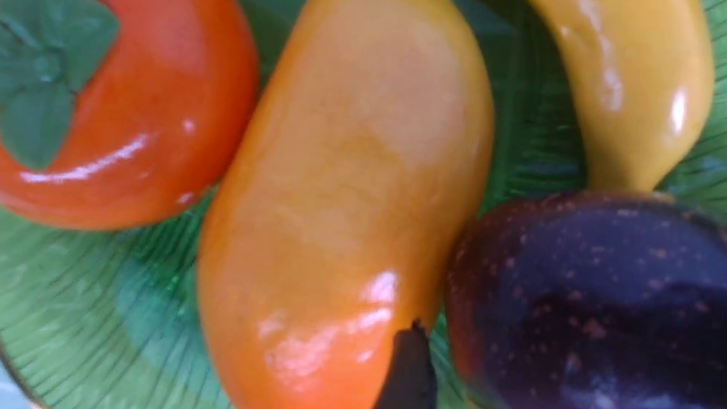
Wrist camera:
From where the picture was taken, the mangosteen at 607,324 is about 4.2 inches away.
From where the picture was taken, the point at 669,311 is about 4.2 inches away.
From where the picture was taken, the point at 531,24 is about 7.4 inches away.
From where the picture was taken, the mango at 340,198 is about 5.5 inches away.
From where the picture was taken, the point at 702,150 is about 7.0 inches away.
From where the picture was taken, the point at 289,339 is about 5.5 inches away.
